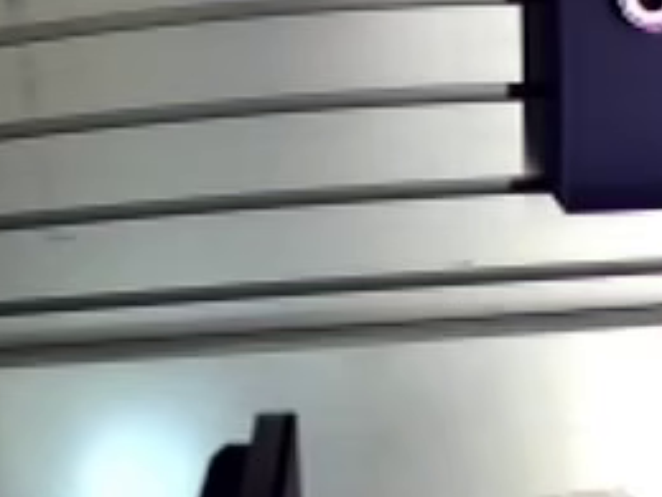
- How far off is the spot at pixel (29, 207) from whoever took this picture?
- 50.8 centimeters
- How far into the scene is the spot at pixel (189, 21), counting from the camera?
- 48.0 centimeters
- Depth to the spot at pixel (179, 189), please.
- 50.5 centimeters
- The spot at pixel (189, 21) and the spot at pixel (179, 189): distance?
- 8.8 centimeters
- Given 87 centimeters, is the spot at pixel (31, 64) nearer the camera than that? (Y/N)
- Y
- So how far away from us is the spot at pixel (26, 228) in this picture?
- 51.3 centimeters
